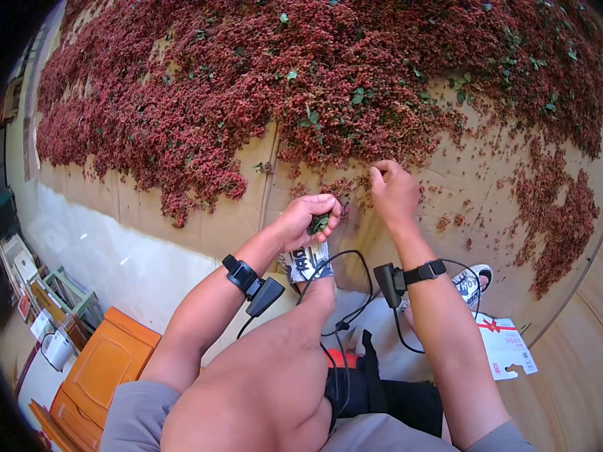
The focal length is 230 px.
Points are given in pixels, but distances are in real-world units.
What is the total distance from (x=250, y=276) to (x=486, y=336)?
27.69 inches

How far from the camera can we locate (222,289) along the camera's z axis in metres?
0.324

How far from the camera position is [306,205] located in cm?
36.7

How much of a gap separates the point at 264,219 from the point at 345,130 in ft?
0.810

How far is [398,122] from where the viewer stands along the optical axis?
36.9cm

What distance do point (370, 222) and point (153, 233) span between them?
0.592 metres

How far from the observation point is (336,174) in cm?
45.6

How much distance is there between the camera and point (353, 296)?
59.2 centimetres

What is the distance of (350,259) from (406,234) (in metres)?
0.216

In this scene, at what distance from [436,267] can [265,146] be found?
372mm

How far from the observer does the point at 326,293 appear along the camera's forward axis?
0.444m

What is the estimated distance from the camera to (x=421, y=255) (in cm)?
31.1

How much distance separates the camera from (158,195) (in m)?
0.535

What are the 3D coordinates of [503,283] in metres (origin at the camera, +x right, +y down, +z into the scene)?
(0.623, 0.179, 0.502)

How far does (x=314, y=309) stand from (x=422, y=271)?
0.647ft

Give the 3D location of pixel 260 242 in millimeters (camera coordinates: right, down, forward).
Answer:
(-65, 26, 362)

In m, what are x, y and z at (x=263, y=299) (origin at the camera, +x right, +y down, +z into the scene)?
(-0.061, 0.112, 0.343)

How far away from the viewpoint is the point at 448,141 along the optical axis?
38.0 cm
